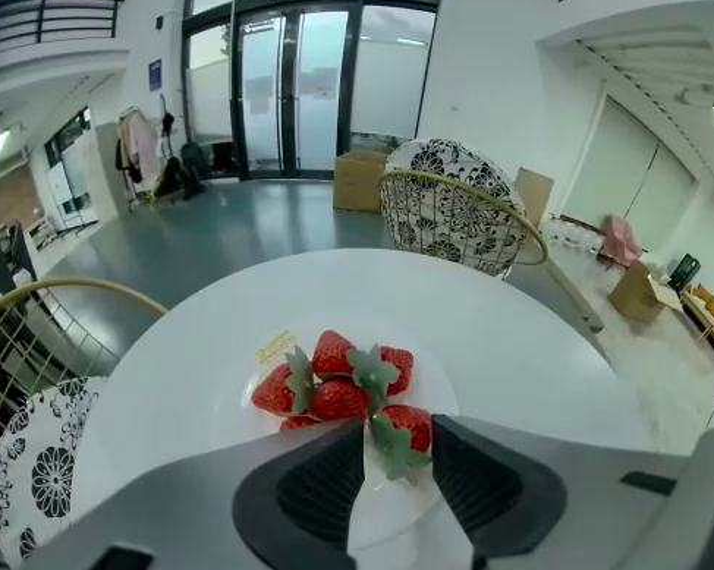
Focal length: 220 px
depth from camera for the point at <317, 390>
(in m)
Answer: 0.11m
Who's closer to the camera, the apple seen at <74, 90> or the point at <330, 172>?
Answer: not found
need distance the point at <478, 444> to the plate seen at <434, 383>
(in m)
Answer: 0.07m
